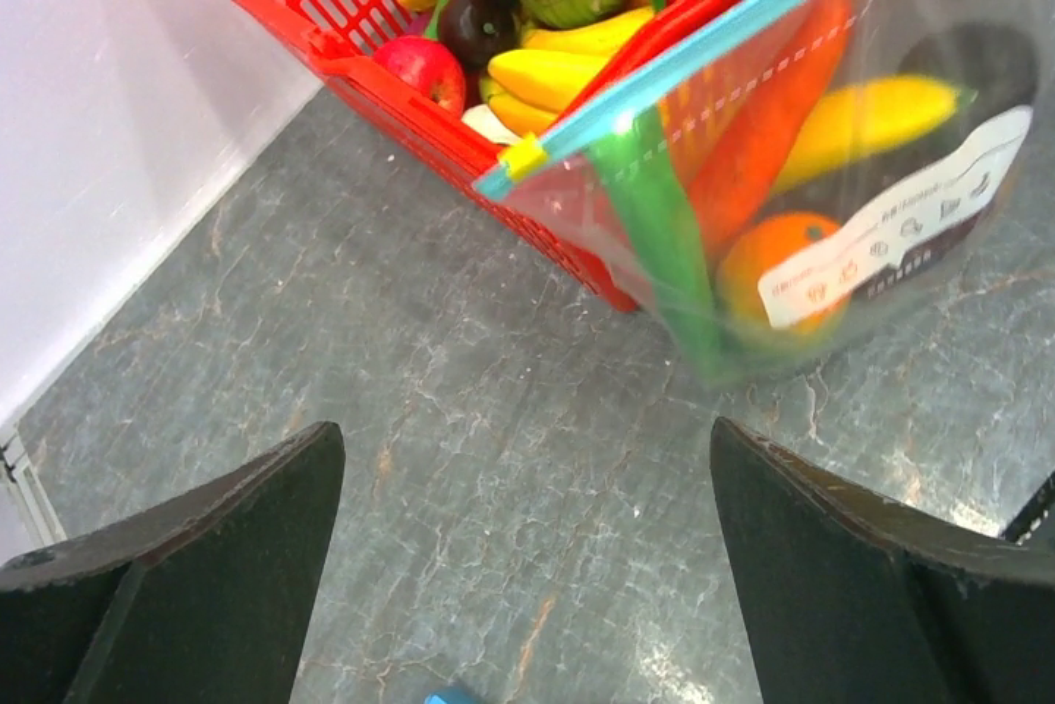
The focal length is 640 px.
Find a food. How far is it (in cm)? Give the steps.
Pixel: (412, 57)
Edge pixels: (390, 41), (464, 91)
Span in the image = sqrt((464 - 390)**2 + (91 - 41)**2) = 89 px
Actual span ~ 6.5 cm
Distance = focal length * actual span / span in the image = 640 * 6.5 / 89 = 46.7 cm
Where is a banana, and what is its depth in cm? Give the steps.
Pixel: (542, 77)
Edge pixels: (542, 107), (549, 51)
Span in the image = sqrt((549 - 542)**2 + (107 - 51)**2) = 56 px
Actual span ~ 3.3 cm
Distance = focal length * actual span / span in the image = 640 * 3.3 / 56 = 37.7 cm
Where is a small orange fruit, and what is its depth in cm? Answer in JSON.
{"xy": [789, 233], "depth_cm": 27.4}
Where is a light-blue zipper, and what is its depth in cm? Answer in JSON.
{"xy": [641, 88], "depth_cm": 19.8}
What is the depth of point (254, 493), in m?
0.10
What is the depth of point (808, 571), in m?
0.10
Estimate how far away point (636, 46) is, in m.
0.23
